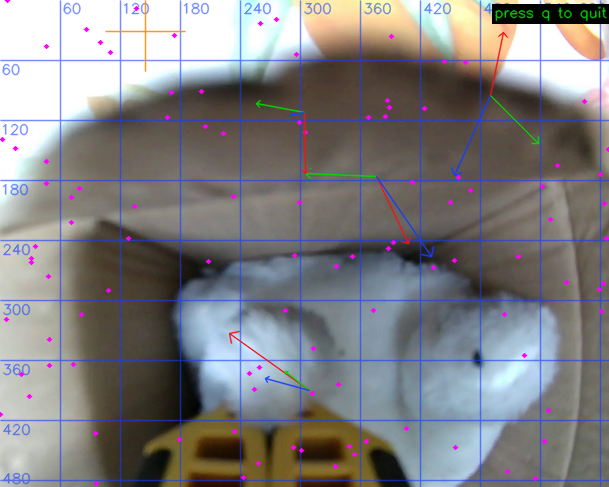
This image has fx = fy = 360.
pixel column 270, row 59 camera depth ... 306 mm
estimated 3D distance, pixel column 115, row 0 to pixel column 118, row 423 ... 347 mm
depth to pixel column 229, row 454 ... 69 mm
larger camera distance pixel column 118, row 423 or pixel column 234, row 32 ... pixel column 234, row 32
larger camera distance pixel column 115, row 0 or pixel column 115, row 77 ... pixel column 115, row 77
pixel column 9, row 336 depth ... 50 mm
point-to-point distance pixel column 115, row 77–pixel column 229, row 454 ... 353 mm
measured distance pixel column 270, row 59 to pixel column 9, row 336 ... 324 mm
